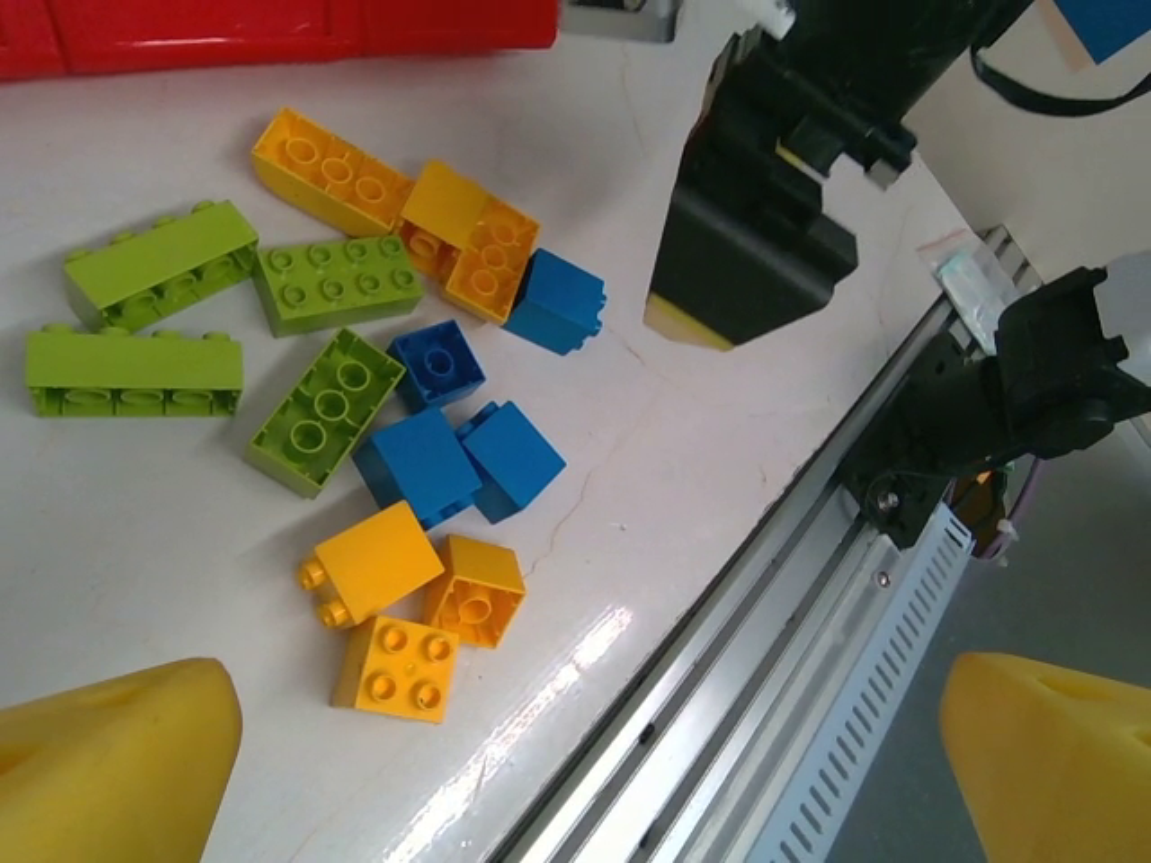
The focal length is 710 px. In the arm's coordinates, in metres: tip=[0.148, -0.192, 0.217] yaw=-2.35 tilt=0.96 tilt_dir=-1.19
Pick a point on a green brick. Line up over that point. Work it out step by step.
Green brick: at (110, 373)
Where the gripper would land: (311, 718)
Offset right in the image ~ -0.084 m
Offset up in the image ~ 0.105 m
Image right, in the arm's axes = (cos(yaw), sin(yaw)) = (cos(-2.35), sin(-2.35)) = (-0.703, -0.711)
Image up, in the arm's axes = (-sin(yaw), cos(yaw)) = (0.711, -0.703)
Move = offset right * image right + offset up * image up = -0.084 * (-0.703, -0.711) + 0.105 * (0.711, -0.703) = (0.134, -0.014) m
New position = tip + move = (0.148, -0.192) + (0.134, -0.014) = (0.282, -0.206) m
Length of the move = sqrt(0.134**2 + (-0.014)**2) = 0.135 m
Already lined up (within 0.02 m)? 0.135 >= 0.02, so no
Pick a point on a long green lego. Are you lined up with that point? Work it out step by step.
Long green lego: at (326, 414)
Where the gripper would land: (311, 718)
Offset right in the image ~ -0.012 m (measured in the arm's xy plane; from this camera angle, the point appears right of the landing spot)
Offset up in the image ~ 0.113 m
Image right, in the arm's axes = (cos(yaw), sin(yaw)) = (cos(-2.35), sin(-2.35)) = (-0.703, -0.711)
Image up, in the arm's axes = (-sin(yaw), cos(yaw)) = (0.711, -0.703)
Move = offset right * image right + offset up * image up = -0.012 * (-0.703, -0.711) + 0.113 * (0.711, -0.703) = (0.089, -0.071) m
New position = tip + move = (0.148, -0.192) + (0.089, -0.071) = (0.237, -0.263) m
Length of the move = sqrt(0.089**2 + (-0.071)**2) = 0.114 m
Lined up (within 0.02 m)? 0.114 >= 0.02, so no
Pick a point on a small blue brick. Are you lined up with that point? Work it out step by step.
Small blue brick: at (562, 301)
Where the gripper would land: (311, 718)
Offset right in the image ~ 0.085 m
Offset up in the image ~ 0.186 m
Image right, in the arm's axes = (cos(yaw), sin(yaw)) = (cos(-2.35), sin(-2.35)) = (-0.703, -0.711)
Image up, in the arm's axes = (-sin(yaw), cos(yaw)) = (0.711, -0.703)
Move = offset right * image right + offset up * image up = 0.085 * (-0.703, -0.711) + 0.186 * (0.711, -0.703) = (0.072, -0.191) m
New position = tip + move = (0.148, -0.192) + (0.072, -0.191) = (0.220, -0.383) m
Length of the move = sqrt(0.072**2 + (-0.191)**2) = 0.204 m
Lined up (within 0.02 m)? 0.204 >= 0.02, so no
